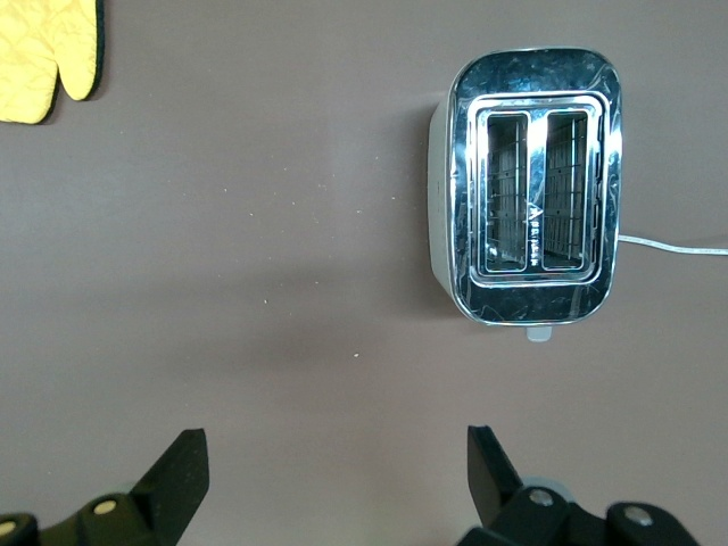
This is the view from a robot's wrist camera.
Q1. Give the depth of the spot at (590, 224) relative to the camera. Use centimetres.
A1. 40

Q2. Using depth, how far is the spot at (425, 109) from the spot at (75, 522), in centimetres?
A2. 54

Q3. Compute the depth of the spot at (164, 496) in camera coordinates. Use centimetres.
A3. 12

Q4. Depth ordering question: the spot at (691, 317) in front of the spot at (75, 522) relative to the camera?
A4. nope

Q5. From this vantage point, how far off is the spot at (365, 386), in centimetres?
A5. 61

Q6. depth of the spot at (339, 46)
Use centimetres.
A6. 54

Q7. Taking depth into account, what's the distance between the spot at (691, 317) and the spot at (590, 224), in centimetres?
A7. 31

